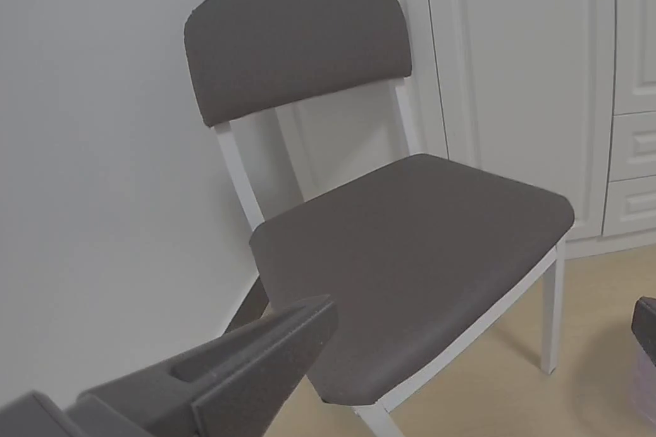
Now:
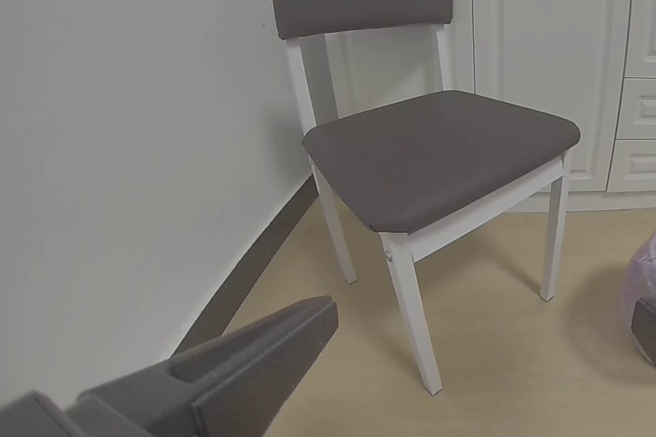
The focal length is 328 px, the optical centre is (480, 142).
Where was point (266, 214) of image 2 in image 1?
[233, 295]
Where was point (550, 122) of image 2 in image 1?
[539, 200]
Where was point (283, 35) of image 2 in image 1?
[209, 121]
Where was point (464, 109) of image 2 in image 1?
[433, 186]
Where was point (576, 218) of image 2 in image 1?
[572, 268]
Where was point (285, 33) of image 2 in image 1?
[211, 118]
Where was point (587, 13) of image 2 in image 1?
[567, 48]
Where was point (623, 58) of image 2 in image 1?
[611, 94]
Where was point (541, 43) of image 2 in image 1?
[518, 86]
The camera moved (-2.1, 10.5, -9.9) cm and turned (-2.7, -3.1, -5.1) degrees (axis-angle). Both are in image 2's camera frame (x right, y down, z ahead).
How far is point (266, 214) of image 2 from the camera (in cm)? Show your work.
In image 1: (233, 295)
Lens distortion: too large to triangulate
Depth by eye ≈ 83.3 cm
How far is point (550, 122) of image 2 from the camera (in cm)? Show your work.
In image 1: (539, 200)
Lens distortion: small
Without the rotation = (539, 200) rotated by (2.7, 3.1, 5.1) degrees = (552, 191)
Disparity in y = 191 − 122 = 69 px
Pixels from centre = 191 − 142 = 49 px
Depth = (focal length × move down − pixels from centre × move ahead) / disparity = (328 × 10.5 − 49 × (-9.9)) / 69 = (3444 − (-485.1)) / 69 = 3929.1 / 69 = 56.9 cm
